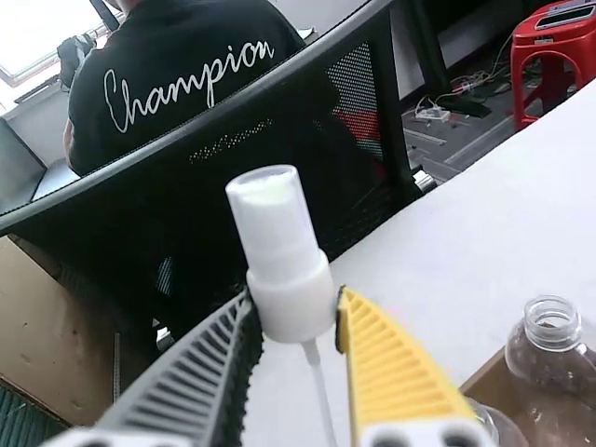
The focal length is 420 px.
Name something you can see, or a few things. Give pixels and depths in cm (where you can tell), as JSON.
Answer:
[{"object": "black mesh chair", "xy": [307, 121]}, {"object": "red stool", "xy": [549, 47], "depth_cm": 126.6}]

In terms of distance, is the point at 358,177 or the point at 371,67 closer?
the point at 371,67

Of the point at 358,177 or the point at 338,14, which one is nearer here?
the point at 358,177

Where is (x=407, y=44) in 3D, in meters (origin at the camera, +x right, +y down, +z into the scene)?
(0.494, -0.815, 1.904)

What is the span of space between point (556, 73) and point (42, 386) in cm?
174.1

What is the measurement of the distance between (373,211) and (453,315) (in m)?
0.32

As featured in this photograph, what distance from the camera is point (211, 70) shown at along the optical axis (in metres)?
0.61

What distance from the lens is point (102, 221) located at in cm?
42.2

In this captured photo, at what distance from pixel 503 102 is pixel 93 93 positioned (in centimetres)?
170.0

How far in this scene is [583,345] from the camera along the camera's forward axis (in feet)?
0.56

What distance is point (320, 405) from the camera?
0.999 ft

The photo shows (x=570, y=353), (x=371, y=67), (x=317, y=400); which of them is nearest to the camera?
(x=570, y=353)

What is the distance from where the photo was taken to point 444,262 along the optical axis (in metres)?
0.36

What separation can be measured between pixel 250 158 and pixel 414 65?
5.793ft

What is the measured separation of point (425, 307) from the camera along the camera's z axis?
0.33 m

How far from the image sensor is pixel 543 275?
308mm

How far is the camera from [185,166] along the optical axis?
1.338ft

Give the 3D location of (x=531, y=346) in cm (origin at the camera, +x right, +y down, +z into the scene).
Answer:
(9.5, 5.0, 17.2)
